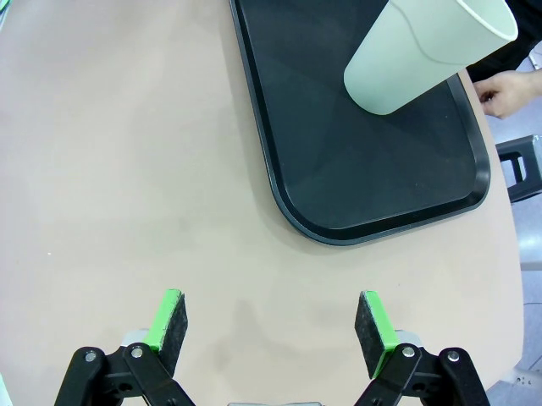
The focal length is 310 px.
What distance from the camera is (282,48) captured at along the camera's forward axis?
0.274 m

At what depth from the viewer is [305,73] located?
0.274 meters

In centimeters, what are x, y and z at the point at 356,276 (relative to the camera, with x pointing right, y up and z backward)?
(7.5, -5.8, -25.9)

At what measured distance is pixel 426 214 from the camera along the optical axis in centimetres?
27.3

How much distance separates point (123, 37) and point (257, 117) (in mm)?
168

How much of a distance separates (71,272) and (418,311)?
318 mm

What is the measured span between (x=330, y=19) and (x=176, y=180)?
0.245 m

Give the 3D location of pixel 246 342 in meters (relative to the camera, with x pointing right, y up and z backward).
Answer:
(-0.020, -0.107, -0.233)

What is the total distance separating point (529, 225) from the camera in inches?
57.49

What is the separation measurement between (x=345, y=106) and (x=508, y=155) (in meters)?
1.420

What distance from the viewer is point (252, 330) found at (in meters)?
0.235

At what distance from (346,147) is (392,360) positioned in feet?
0.715

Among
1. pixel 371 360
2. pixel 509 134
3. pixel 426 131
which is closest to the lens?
pixel 371 360

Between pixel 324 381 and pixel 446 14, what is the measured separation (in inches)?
11.53

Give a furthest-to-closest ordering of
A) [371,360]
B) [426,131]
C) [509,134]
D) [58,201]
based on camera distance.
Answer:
[509,134] > [426,131] > [58,201] > [371,360]

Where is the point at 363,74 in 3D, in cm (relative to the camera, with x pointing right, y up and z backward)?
(8.0, 11.9, -24.2)

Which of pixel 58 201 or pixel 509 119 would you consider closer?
pixel 58 201

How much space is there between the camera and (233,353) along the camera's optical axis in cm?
22.9

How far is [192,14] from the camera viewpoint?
0.266 meters

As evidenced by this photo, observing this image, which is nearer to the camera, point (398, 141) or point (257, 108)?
point (257, 108)

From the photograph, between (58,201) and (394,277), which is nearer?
(58,201)

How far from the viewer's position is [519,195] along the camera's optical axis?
1.149 metres

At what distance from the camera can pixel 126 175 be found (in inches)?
9.17
